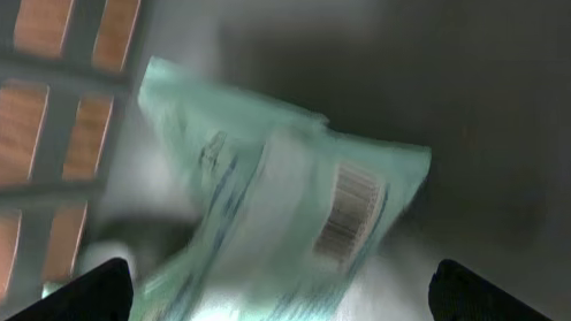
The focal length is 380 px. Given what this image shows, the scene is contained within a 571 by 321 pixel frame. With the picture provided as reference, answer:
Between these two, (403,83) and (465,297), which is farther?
(403,83)

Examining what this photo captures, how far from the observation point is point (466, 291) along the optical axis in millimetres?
79

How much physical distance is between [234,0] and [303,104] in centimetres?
4.6

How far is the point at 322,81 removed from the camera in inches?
4.99

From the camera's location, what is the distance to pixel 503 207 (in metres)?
0.113

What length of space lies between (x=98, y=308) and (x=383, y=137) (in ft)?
0.305

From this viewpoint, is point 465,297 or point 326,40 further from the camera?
point 326,40

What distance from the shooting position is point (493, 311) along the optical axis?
70 mm

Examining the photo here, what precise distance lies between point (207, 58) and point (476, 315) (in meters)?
0.114

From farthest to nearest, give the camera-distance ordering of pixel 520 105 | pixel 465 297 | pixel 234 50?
pixel 234 50
pixel 520 105
pixel 465 297

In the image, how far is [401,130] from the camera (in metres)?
0.121

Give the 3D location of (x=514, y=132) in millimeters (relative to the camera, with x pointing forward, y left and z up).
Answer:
(112, -68, 8)

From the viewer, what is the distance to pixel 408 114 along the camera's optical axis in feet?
0.393

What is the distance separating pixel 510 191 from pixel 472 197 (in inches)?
0.42

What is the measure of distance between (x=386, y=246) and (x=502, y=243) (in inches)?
1.34

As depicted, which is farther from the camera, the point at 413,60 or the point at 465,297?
the point at 413,60

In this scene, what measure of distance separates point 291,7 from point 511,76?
0.073m

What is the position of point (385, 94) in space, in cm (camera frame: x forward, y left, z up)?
(12.2, -3.2, 2.1)

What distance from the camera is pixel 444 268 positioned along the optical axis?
90 millimetres

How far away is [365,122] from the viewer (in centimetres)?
12.4

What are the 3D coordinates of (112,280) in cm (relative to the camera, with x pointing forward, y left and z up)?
(9.2, 4.3, -3.0)

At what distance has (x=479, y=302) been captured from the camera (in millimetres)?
74

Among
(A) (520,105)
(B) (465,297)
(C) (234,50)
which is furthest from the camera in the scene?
(C) (234,50)
